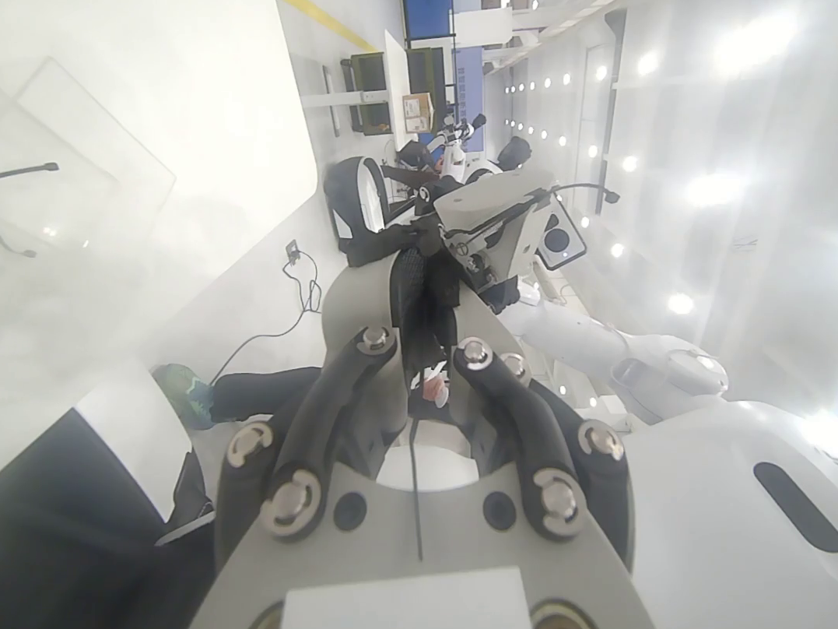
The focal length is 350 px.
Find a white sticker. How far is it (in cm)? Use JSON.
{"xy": [464, 624], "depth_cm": 4.7}
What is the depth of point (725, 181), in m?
4.26
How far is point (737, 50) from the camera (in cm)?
405.3
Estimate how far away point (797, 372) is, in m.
3.82
